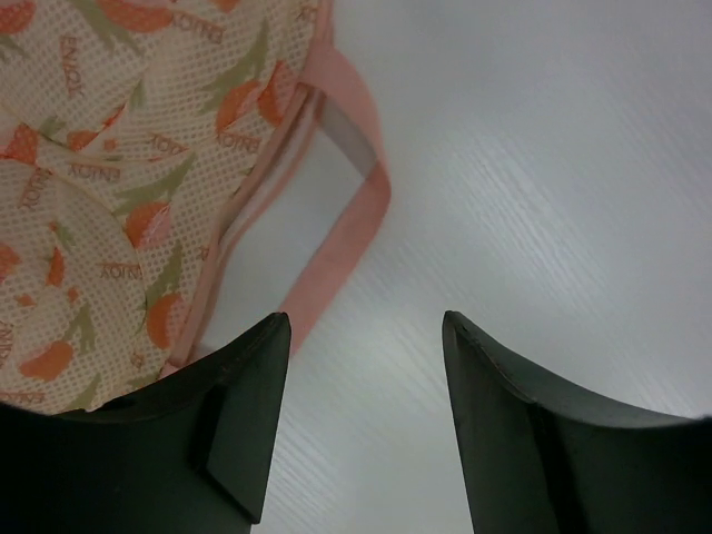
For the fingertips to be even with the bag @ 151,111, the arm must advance 9.3 cm.
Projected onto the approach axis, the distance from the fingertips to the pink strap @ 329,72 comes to 11.8 cm.
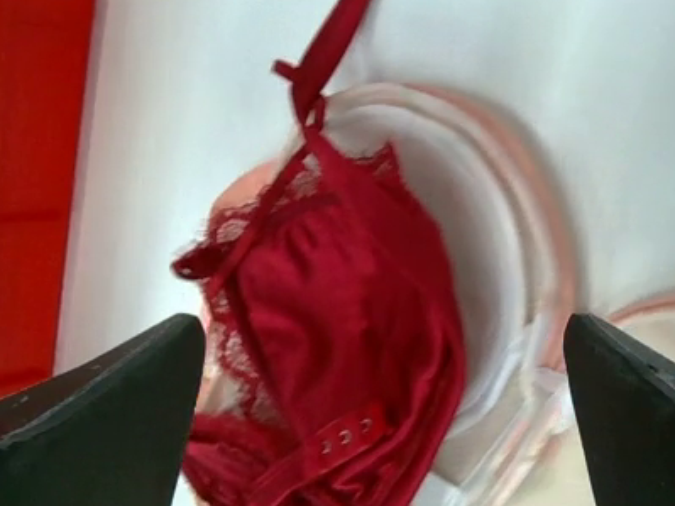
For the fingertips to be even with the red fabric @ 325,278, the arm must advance 11.1 cm.
